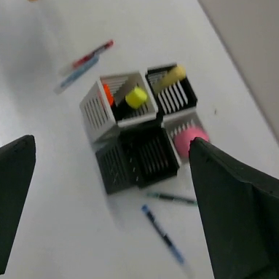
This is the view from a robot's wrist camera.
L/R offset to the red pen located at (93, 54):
5 cm left
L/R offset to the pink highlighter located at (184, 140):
10 cm right
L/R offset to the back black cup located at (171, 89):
9 cm right
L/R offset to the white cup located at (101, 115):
3 cm left
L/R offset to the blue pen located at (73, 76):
9 cm left
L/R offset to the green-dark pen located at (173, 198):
10 cm right
